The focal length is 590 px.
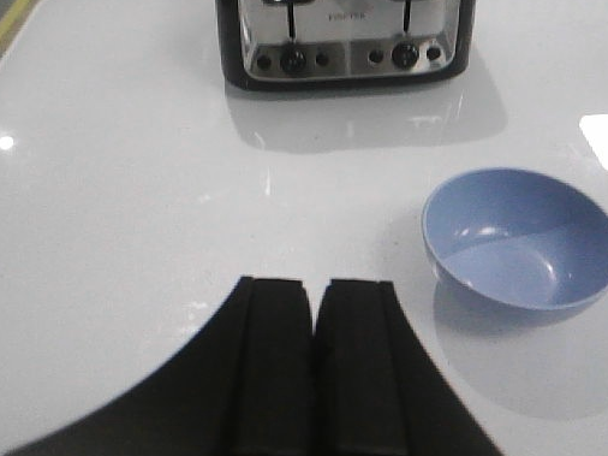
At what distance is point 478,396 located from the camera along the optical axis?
390 mm

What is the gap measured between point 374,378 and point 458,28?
55.8 cm

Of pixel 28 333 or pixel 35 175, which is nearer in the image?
pixel 28 333

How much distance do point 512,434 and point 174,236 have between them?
0.961 ft

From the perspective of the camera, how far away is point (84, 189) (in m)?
0.542

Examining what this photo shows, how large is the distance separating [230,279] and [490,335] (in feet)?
0.646

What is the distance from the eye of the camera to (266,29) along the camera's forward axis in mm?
570

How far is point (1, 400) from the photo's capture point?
1.328 feet

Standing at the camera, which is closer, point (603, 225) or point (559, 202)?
point (603, 225)

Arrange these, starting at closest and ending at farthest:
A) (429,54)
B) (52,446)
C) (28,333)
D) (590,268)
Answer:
(52,446) < (590,268) < (28,333) < (429,54)

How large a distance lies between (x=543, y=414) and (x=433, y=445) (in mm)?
346

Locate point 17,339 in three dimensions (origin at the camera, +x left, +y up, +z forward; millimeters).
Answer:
(205, -79, 436)

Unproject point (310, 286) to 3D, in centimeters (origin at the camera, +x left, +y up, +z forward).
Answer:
(-0.5, -4.5, 45.4)

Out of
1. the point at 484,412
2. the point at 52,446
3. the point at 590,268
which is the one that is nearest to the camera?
the point at 52,446

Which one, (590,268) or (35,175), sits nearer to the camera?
(590,268)

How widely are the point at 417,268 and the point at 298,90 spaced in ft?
0.836

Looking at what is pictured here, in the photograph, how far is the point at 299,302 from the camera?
0.108 metres

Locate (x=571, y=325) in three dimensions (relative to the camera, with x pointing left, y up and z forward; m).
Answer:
(-0.189, -0.069, 0.422)

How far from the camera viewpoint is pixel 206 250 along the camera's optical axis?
48.4cm

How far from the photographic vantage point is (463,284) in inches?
15.04

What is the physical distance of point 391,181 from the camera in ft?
1.742

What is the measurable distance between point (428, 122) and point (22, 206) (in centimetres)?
38.9

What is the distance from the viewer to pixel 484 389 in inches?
15.46
